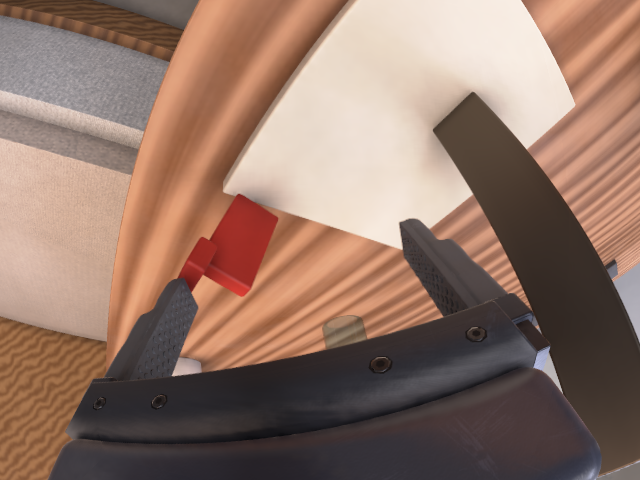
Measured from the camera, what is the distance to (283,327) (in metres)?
0.470

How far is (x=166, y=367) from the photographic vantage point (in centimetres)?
11.1

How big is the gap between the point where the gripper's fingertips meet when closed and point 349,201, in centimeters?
10.4

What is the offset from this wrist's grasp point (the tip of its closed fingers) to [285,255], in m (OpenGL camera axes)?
(-0.020, -0.001, -0.155)

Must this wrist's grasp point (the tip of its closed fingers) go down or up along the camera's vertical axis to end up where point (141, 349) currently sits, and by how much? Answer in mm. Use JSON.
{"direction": "down", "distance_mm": 27}

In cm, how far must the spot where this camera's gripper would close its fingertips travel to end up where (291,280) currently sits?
20.1

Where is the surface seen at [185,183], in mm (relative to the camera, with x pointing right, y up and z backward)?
(-97, 41, -213)

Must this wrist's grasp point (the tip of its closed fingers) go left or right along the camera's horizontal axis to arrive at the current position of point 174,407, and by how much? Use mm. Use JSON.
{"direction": "left", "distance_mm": 18}

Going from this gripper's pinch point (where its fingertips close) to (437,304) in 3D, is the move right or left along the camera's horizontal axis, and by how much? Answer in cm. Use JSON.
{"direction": "right", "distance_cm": 5.8}

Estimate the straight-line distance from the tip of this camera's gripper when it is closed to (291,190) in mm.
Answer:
83

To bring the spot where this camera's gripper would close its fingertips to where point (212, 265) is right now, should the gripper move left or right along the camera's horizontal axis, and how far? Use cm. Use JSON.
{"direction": "left", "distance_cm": 4.6}

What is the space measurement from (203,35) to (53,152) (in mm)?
435

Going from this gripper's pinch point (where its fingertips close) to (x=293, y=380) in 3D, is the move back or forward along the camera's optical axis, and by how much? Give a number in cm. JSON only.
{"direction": "back", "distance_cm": 9.5}

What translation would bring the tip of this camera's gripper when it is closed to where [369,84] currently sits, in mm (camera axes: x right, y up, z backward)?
(42, 101, -8)

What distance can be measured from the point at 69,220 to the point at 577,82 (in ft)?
2.539

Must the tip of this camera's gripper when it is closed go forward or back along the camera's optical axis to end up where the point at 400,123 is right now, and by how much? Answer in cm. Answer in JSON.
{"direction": "forward", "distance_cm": 3.3}

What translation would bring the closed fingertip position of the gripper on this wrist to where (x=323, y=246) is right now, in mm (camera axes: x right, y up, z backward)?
(17, 7, -153)

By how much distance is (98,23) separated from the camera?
0.496 metres

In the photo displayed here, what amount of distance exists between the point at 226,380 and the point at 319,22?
0.539 ft

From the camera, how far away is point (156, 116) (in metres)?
0.165
